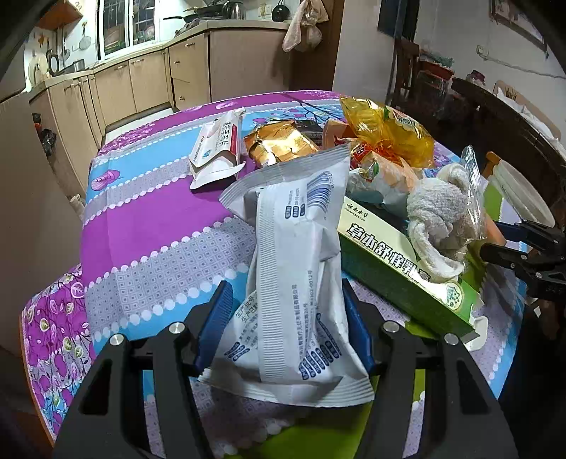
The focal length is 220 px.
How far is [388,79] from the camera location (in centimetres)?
119.7

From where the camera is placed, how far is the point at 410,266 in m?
0.114

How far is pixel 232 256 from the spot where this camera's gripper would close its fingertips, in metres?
0.042

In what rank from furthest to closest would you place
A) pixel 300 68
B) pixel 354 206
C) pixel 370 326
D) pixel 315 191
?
1. pixel 300 68
2. pixel 354 206
3. pixel 315 191
4. pixel 370 326

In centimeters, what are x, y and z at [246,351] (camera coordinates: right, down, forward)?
(-1.6, 5.1, 8.3)

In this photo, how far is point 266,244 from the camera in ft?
0.325

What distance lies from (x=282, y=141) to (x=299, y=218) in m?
0.106

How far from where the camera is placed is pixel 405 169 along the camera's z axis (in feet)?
0.506

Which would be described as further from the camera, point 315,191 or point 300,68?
point 300,68

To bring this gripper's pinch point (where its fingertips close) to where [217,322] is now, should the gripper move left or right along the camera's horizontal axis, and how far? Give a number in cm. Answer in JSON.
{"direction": "left", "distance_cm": 2.9}

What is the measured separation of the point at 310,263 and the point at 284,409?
79 mm

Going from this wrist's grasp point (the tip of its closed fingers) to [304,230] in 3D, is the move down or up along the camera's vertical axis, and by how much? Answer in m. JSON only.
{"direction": "up", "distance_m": 0.036}

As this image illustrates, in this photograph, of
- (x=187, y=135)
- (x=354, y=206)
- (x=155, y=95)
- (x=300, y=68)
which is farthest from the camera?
(x=155, y=95)

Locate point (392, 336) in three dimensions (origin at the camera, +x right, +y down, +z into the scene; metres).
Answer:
(0.038, 0.037, 0.065)

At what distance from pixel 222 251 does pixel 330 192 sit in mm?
83

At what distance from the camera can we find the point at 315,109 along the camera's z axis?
0.359m

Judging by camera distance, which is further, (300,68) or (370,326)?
(300,68)

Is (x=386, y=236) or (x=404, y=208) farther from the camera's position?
(x=404, y=208)

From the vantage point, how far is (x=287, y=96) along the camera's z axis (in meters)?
0.408

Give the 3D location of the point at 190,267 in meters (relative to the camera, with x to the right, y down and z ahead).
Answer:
(-0.063, 0.023, 0.135)

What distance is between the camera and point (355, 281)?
0.138 meters

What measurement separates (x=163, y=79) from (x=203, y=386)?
2.705m

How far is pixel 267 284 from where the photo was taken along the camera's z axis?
0.091m

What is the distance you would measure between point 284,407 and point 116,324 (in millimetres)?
114

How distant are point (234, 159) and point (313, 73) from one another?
3.864ft

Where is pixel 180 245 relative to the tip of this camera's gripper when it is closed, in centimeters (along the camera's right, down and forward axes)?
(-7.5, -2.6, 1.4)

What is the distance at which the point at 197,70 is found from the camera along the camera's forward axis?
2.988ft
